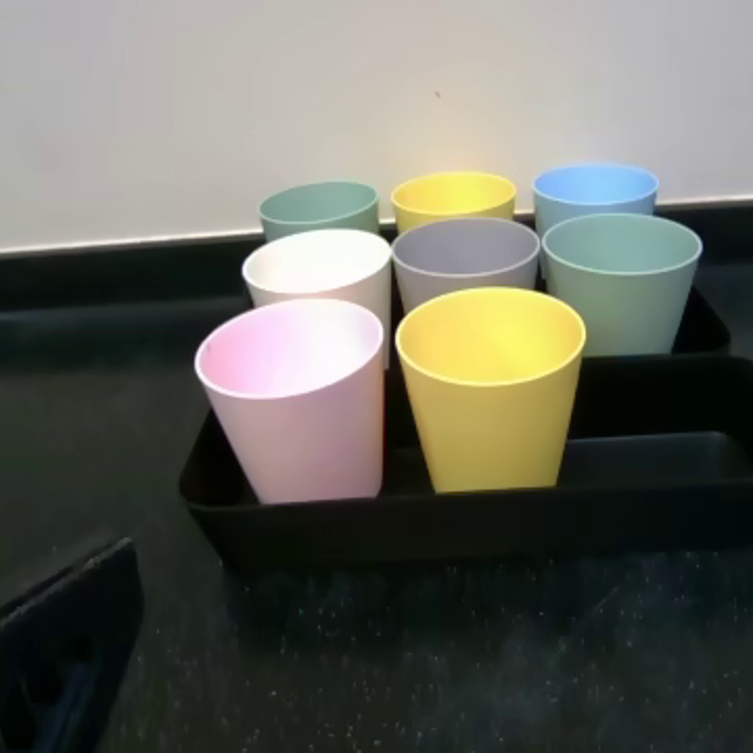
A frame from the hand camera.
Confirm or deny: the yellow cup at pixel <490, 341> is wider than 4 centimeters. Yes.
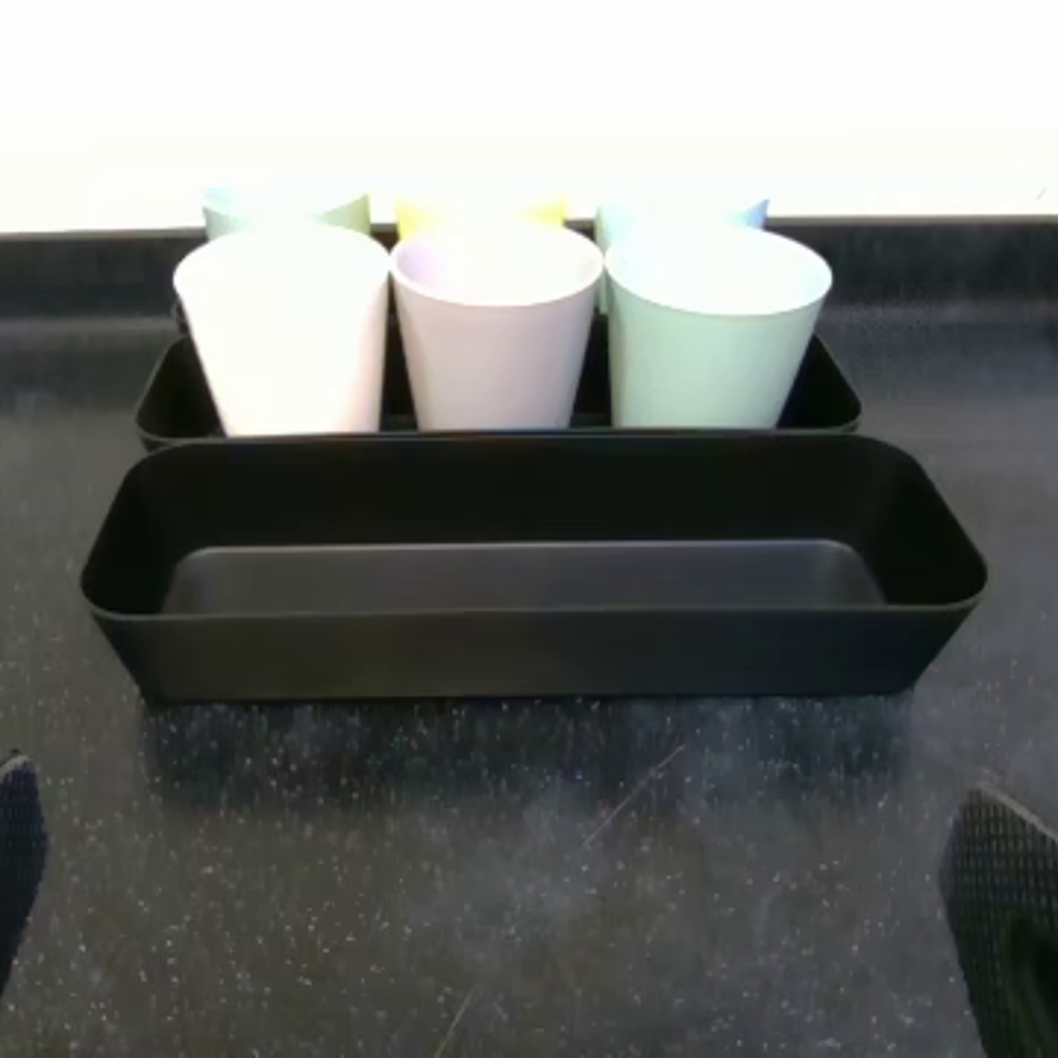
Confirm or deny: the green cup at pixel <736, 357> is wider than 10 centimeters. No.
